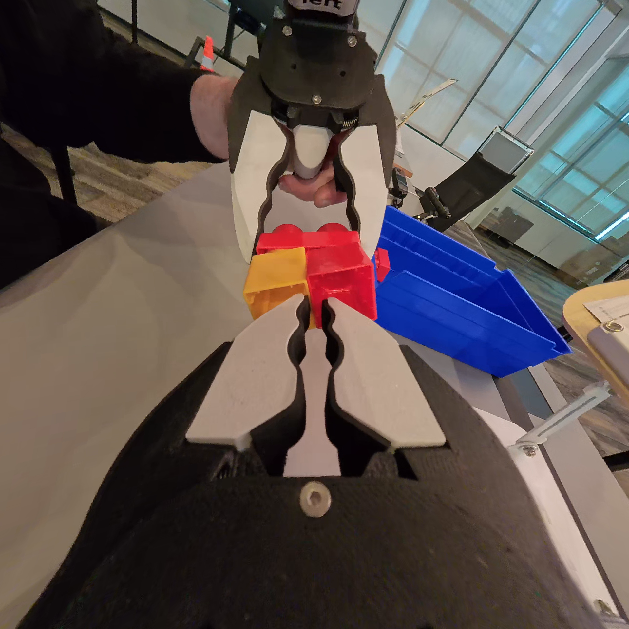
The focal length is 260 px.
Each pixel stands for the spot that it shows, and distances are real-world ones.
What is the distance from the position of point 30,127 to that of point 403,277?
41.2cm

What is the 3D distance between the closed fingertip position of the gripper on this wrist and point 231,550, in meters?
0.112

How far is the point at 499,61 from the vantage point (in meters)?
3.713

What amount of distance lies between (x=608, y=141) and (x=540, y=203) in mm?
1056

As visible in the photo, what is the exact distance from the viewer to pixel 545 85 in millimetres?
3792

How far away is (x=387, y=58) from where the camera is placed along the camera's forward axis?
3823mm

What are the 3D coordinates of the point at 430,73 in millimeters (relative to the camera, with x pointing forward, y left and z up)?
(3882, -1709, 3545)

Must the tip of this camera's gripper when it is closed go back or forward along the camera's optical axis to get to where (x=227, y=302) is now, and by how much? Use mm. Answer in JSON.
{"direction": "forward", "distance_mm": 154}

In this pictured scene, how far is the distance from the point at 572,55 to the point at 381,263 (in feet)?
18.740

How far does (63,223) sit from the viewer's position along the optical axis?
0.290 metres

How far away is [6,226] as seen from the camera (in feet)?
0.668

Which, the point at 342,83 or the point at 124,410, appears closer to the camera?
the point at 342,83

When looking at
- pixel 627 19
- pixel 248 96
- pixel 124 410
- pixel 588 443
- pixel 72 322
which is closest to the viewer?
pixel 248 96

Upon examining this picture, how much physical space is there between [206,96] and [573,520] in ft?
1.889

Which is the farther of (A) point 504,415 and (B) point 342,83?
(A) point 504,415

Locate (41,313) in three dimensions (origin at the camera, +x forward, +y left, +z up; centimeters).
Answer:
(21.1, 21.8, 0.1)

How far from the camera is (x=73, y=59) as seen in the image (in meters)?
0.231

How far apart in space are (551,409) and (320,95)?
0.562m

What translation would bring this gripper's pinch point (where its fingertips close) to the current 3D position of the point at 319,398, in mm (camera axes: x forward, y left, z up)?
(122, -4, -93)

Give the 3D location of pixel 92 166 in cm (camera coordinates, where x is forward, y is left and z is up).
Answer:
(155.8, 131.1, 87.5)

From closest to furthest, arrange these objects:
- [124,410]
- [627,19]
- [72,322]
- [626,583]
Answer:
[124,410]
[72,322]
[626,583]
[627,19]

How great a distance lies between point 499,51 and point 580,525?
559.2 centimetres

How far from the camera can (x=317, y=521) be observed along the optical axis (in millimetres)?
47

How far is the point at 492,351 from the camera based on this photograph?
386 millimetres

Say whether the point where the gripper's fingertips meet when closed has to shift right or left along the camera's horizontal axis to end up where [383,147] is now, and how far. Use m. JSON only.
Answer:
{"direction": "right", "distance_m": 0.045}

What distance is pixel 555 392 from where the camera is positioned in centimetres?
48.4

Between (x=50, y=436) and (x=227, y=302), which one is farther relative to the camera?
(x=227, y=302)
